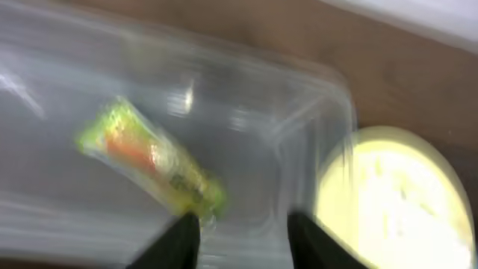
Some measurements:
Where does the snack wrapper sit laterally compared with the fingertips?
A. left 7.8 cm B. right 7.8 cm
A

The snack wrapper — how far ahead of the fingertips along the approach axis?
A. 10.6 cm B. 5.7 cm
A

